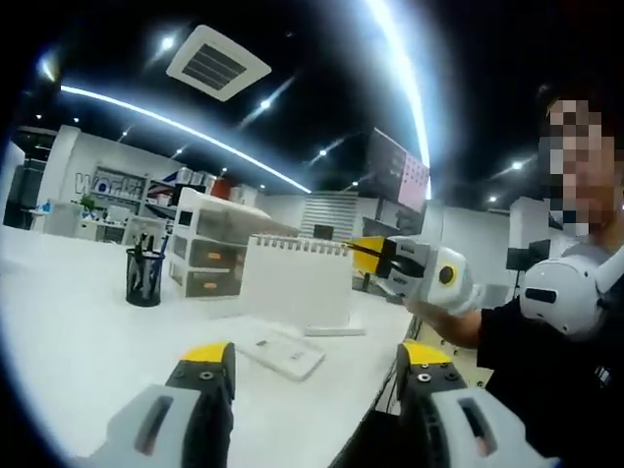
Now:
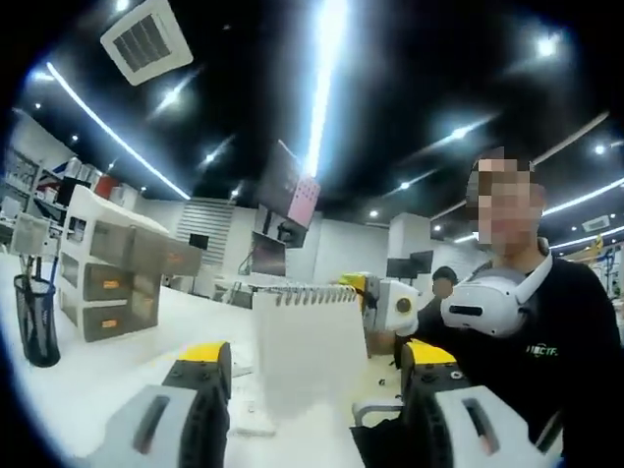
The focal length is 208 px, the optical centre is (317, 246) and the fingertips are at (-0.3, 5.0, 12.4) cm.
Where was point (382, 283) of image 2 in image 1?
[433, 251]
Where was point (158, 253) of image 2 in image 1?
[256, 231]
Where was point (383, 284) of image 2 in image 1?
[433, 252]
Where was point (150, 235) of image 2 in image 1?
[248, 218]
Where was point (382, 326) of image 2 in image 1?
[425, 298]
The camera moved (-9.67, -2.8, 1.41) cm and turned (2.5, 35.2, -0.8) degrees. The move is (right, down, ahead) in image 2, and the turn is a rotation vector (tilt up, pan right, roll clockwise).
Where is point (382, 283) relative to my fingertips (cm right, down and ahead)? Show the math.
Match in image 1: (433, 251)
Lens distortion: too large to triangulate
Depth by eye ≈ 29.9 cm
Right of the camera ≈ 9.9 cm
Down from the camera ≈ 5.7 cm
Offset = (right, down, depth) − fingertips = (9.9, 5.7, 29.9) − (-0.3, 5.0, 12.4) = (10.2, 0.7, 17.5) cm
Between the fingers? no
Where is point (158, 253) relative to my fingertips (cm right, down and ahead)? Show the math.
Match in image 1: (256, 231)
Lens distortion: too large to triangulate
Depth by eye ≈ 24.4 cm
Right of the camera ≈ -23.6 cm
Down from the camera ≈ 1.0 cm
Offset = (right, down, depth) − fingertips = (-23.6, 1.0, 24.4) − (-0.3, 5.0, 12.4) = (-23.3, -4.0, 12.0) cm
Between the fingers? no
